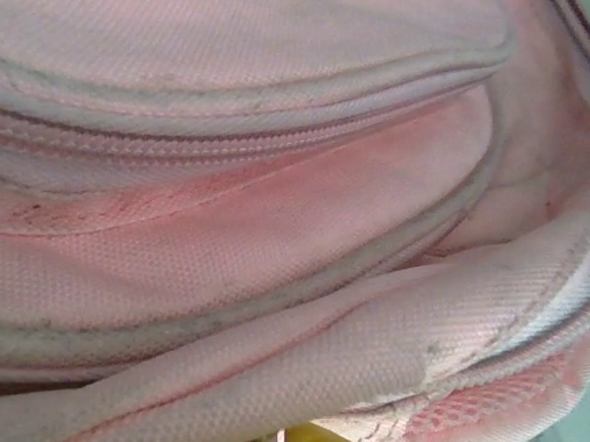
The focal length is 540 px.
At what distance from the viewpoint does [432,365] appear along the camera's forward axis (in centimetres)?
9.1

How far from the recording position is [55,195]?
0.331 feet

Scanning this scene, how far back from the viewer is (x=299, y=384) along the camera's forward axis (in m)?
0.08

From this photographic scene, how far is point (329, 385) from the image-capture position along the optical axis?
80 millimetres

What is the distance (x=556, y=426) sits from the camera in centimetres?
27.2

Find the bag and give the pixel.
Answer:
[166, 200]

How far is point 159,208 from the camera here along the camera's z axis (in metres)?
0.11

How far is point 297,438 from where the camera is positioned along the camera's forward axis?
0.271ft

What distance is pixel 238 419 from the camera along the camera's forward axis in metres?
0.07
